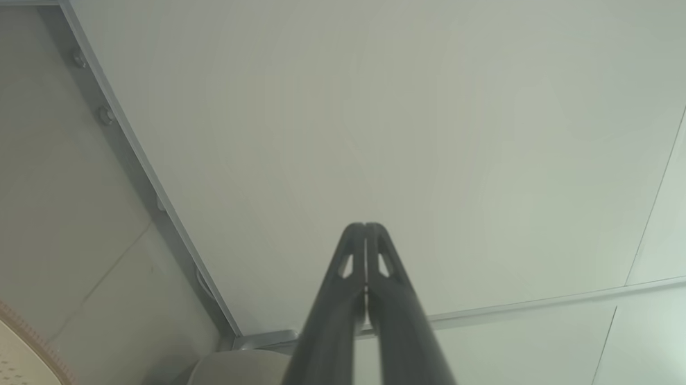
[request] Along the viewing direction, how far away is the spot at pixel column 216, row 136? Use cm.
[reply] around 68.7cm
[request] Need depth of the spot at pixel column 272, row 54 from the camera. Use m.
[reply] around 0.591m
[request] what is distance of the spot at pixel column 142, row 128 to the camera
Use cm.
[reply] around 68.5cm
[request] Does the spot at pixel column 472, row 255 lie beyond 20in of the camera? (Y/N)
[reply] Y
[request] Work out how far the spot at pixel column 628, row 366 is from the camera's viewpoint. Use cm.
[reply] around 97.9cm
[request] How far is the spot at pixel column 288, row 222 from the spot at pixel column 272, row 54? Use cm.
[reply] around 37.5cm
